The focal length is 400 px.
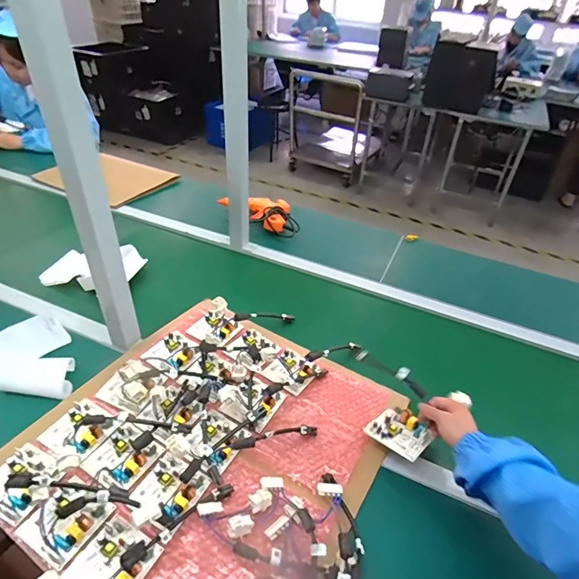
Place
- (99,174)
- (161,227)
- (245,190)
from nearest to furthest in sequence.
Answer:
(99,174)
(245,190)
(161,227)

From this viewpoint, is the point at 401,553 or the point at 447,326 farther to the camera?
the point at 447,326

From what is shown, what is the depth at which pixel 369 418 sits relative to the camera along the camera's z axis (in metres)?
0.706

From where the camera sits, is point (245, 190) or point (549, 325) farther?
point (549, 325)

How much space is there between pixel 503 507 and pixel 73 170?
71.0 cm

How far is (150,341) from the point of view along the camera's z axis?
0.800m

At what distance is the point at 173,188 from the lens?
142.1 centimetres

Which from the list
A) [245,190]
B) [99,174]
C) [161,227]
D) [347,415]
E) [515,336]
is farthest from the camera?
[161,227]

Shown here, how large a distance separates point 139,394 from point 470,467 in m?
0.475

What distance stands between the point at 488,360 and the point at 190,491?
2.509 feet

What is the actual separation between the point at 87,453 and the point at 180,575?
0.753 feet

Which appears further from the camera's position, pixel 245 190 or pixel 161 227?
pixel 161 227

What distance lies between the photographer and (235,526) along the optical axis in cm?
53.3

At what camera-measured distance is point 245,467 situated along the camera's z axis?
61.4cm

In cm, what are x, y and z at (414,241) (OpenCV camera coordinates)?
(38.2, -14.6, 122.3)

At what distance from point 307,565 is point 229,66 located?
907mm

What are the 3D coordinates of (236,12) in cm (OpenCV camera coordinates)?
(-10.4, -54.9, 80.2)

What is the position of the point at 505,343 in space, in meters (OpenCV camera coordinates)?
(0.511, 0.127, 0.946)

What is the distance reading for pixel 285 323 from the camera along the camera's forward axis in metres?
0.893

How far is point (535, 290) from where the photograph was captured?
115.9 centimetres

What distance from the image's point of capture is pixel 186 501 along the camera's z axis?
0.558 metres

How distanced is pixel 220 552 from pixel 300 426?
219 mm

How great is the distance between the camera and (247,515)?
0.551 metres
